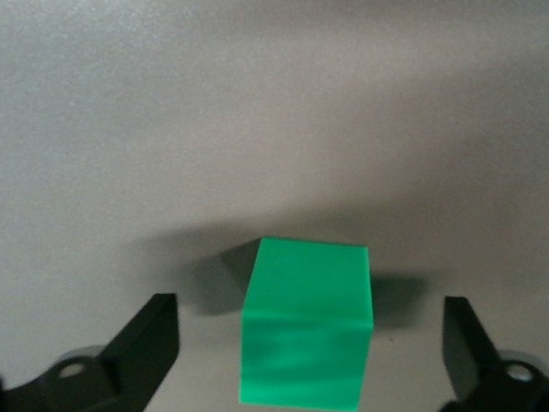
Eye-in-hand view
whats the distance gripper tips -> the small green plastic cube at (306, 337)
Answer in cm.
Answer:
4.9
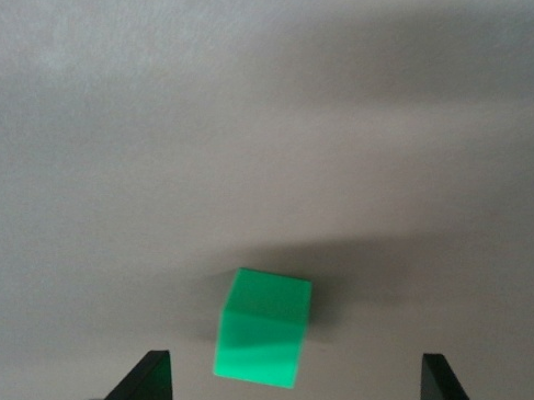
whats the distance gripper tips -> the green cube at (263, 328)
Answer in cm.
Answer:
2.4
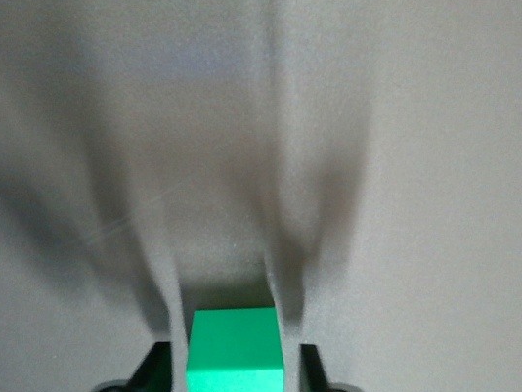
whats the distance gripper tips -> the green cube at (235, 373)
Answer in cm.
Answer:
4.8
